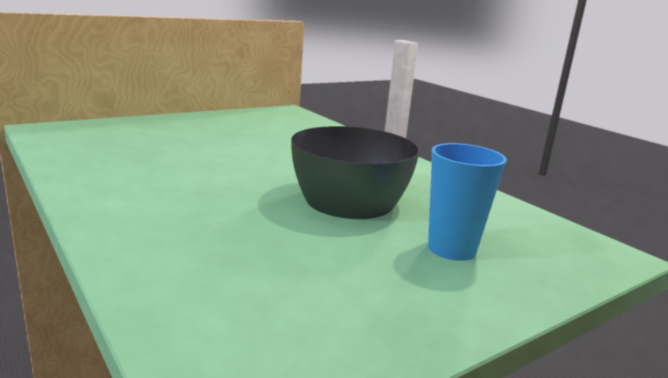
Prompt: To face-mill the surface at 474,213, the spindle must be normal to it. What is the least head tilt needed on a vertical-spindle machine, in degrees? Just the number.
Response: 84

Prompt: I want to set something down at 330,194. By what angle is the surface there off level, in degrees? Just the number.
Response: 71

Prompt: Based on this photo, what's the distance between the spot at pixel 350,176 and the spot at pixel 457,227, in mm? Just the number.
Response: 133

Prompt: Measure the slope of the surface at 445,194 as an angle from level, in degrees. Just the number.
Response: 84

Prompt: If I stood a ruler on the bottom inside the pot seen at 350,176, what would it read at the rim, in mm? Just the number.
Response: 71

